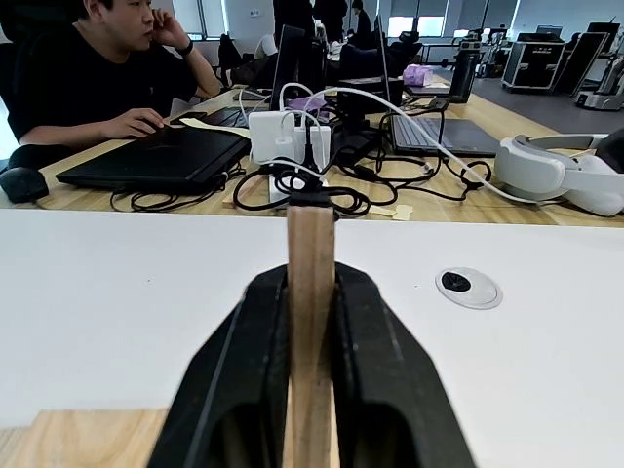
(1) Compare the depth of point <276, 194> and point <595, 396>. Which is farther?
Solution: point <276, 194>
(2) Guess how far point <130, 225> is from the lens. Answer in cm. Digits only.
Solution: 38.8
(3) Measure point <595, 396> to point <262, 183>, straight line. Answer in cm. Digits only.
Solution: 47.4
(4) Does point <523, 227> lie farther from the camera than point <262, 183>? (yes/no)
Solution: no
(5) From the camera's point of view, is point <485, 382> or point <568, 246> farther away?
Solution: point <568, 246>
